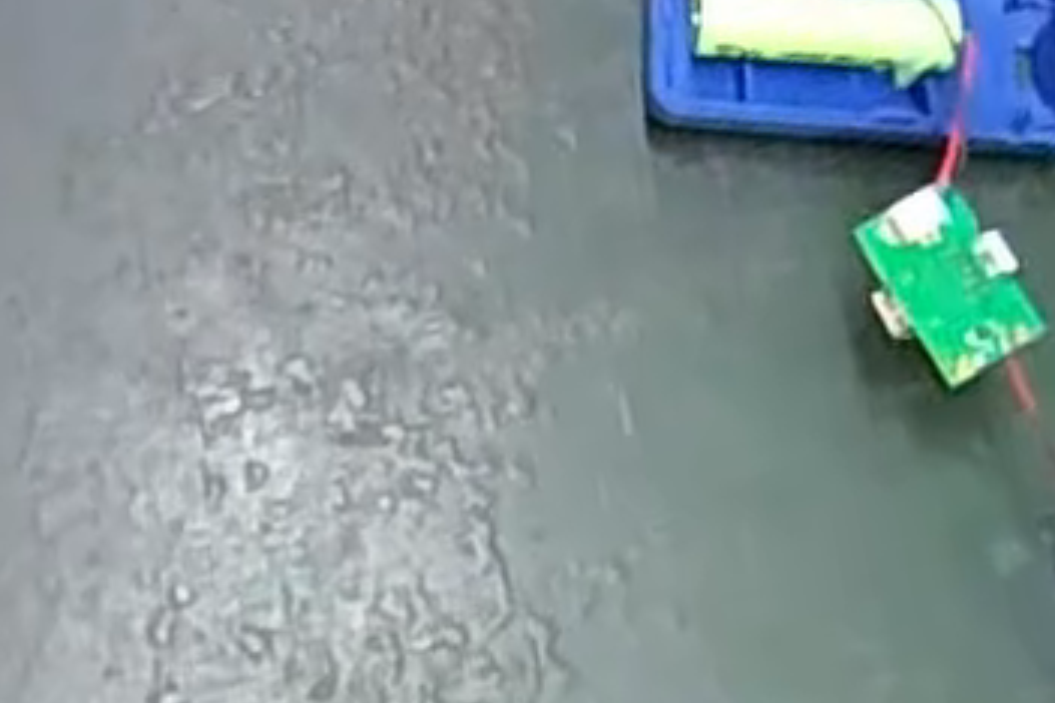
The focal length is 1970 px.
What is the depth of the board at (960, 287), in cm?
32.9
